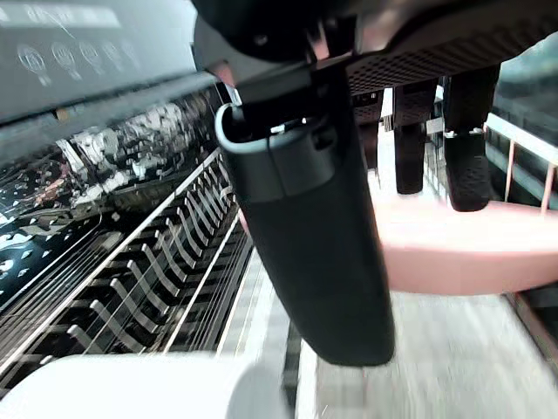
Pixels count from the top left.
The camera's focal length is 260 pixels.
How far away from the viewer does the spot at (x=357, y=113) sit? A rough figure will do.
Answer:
~10 centimetres
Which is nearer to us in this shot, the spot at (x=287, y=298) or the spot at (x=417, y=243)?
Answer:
the spot at (x=287, y=298)
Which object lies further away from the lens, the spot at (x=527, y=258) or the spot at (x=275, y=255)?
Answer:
the spot at (x=527, y=258)
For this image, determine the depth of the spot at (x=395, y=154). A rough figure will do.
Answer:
~12 centimetres
